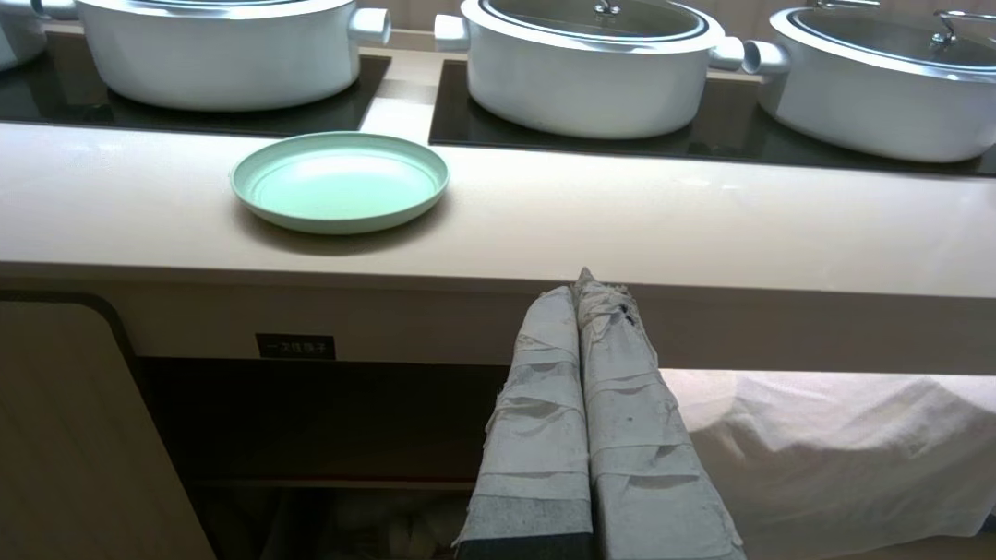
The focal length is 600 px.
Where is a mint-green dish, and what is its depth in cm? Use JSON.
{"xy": [341, 179], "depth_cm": 60.0}
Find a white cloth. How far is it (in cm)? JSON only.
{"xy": [876, 452], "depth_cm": 80.3}
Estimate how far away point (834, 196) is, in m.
0.673
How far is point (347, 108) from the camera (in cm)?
75.0
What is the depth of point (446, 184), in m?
0.561
